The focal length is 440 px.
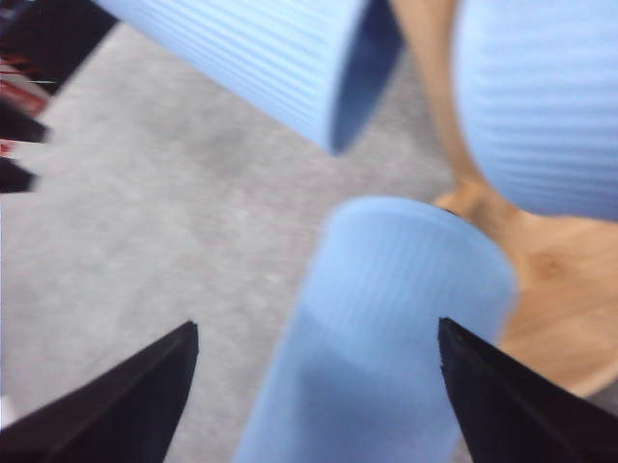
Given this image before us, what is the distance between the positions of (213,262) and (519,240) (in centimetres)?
25.6

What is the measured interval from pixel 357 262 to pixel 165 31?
0.10 m

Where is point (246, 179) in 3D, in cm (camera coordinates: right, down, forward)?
(-7.0, -5.0, 43.3)

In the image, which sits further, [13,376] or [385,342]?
[13,376]

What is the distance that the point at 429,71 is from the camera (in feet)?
0.37

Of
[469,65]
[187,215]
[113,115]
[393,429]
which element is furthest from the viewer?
[113,115]

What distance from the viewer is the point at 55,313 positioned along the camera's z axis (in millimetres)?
464

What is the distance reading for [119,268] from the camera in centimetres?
45.4

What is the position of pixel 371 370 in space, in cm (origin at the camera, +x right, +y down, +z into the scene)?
(1.6, 4.3, 13.3)

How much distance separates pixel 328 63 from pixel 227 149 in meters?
0.38

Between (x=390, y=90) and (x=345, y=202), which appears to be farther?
(x=390, y=90)

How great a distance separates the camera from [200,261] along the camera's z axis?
0.41 m

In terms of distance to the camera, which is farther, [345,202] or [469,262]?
[345,202]

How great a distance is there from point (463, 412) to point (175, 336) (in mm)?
75

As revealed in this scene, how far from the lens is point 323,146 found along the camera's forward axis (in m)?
0.14

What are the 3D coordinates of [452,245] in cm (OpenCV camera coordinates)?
(4.3, 0.5, 13.8)

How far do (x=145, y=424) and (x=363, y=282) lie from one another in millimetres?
76

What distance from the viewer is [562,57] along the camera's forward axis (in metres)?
0.08

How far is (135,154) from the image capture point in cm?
53.4

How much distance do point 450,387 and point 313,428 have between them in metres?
0.05

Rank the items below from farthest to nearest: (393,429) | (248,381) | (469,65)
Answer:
(248,381) > (393,429) > (469,65)

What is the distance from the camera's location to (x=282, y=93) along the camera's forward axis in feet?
0.41

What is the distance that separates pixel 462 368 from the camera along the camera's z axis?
0.351 feet
